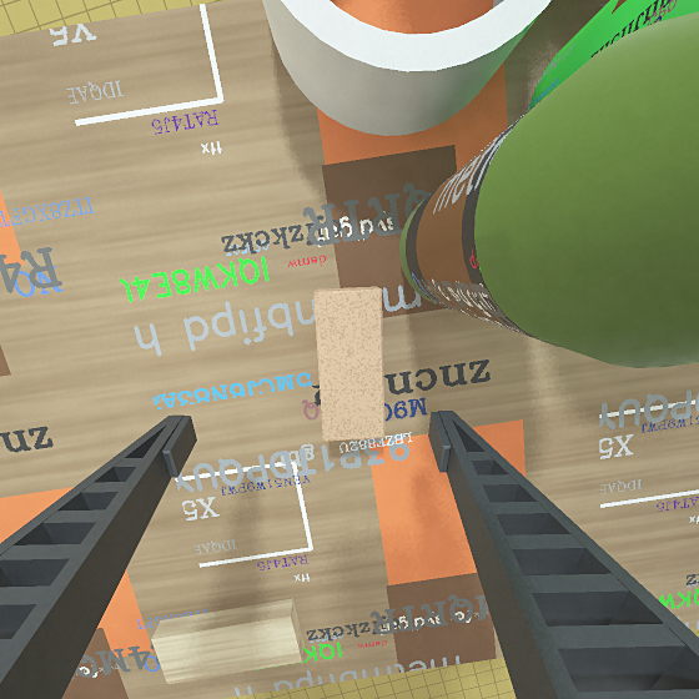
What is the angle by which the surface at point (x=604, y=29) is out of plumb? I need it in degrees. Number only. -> 0
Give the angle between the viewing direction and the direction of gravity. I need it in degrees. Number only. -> 12
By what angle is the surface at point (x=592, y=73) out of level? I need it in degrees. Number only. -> 69
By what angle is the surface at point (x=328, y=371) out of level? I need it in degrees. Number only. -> 0
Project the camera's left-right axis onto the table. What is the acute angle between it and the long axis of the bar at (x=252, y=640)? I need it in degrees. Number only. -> 10
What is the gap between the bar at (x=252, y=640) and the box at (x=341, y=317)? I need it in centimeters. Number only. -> 10.1
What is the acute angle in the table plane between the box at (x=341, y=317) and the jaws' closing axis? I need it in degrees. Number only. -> 88
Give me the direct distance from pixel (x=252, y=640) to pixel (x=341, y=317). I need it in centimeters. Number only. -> 17.1
